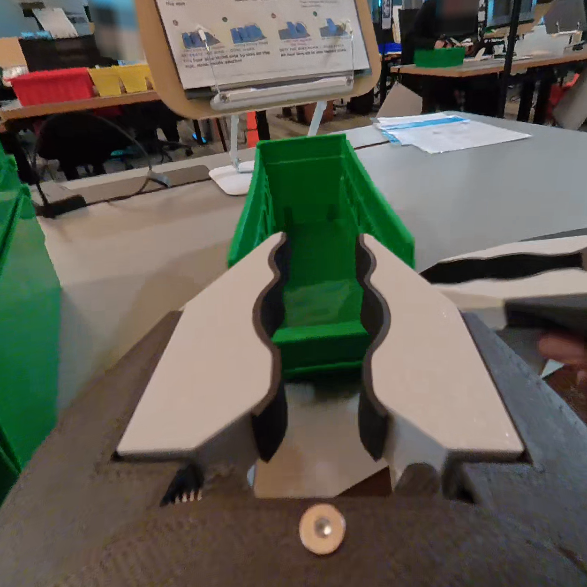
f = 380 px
Prompt: Looking at this photo, what's the depth of the single green bin at (319, 206)? In millimetres, please. A rough figure will do. Just the number.
Response: 461

Prompt: How far is the grey table at (561, 192) from where the picture was taken? In millimetres, please. A rough figure will do. Just the number.
Response: 465

Prompt: How much farther away does the surface at (423, 88) sit than the surface at (268, 256)? In millimetres, please. A rough figure will do. Just the number.
Response: 2513

Prompt: What's the camera's distance to the surface at (320, 348)? In millimetres, please. A rough figure will do. Just the number.
Response: 236

Prompt: Does the surface at (140, 471) or the surface at (486, 136) sit farther from the camera?
Response: surface at (486, 136)

